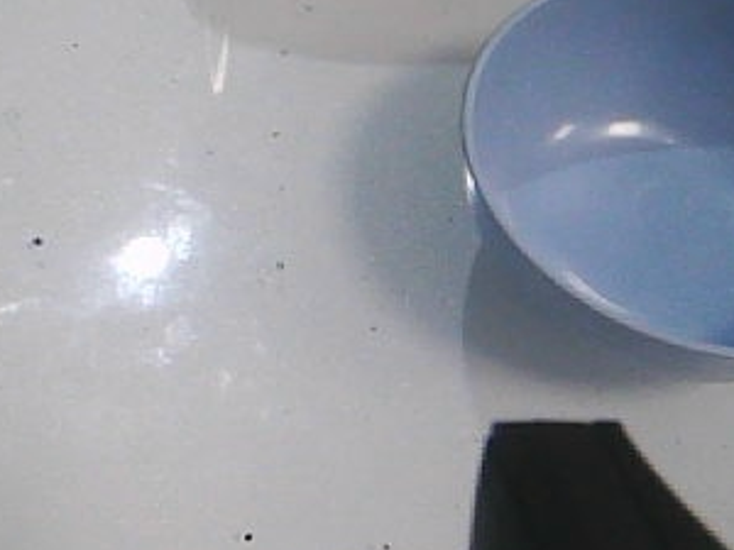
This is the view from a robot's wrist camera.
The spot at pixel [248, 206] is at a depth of 389 mm.
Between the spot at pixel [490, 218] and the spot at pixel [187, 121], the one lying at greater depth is the spot at pixel [187, 121].
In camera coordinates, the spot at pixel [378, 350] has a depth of 368 mm.
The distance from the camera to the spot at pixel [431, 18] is 440 mm.
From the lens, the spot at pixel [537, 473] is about 105 mm away.
